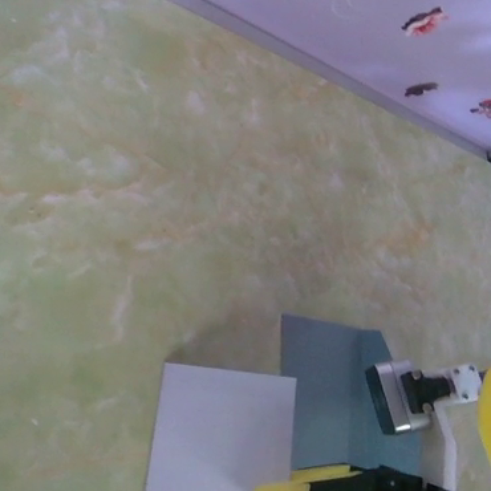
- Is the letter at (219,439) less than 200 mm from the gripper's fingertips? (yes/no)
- No.
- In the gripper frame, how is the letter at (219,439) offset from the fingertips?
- 1 mm right, then 243 mm down, then 156 mm forward.
